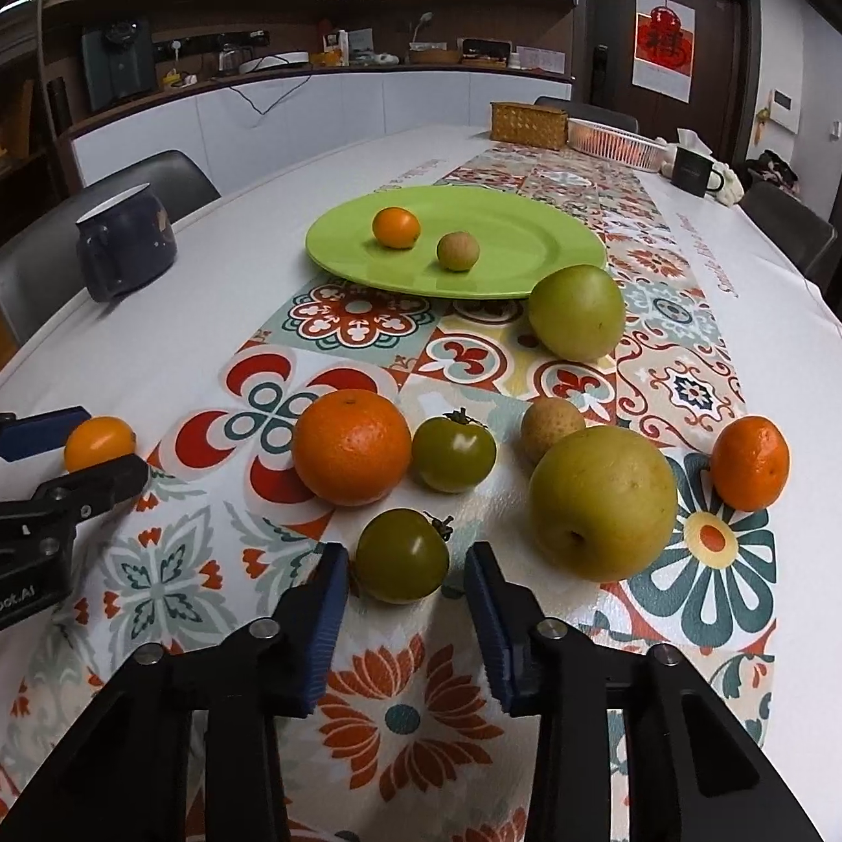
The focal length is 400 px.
I'd like to know the width of the green tomato. Answer in m. Roughly is fine. Just the number. 0.03
How much is the distance from the green tomato at (401, 554) to the mandarin at (750, 463) in m? Roughly is fine. Just the number. 0.14
Can you tell me which is farther away, the brownish round fruit at (458, 251) or the brown fruit at (551, 418)? brownish round fruit
What is the depth value of the mandarin in m? Roughly is fine. Just the number. 0.11
Compare the depth of the green plate and the green tomato. Which is farther? green plate
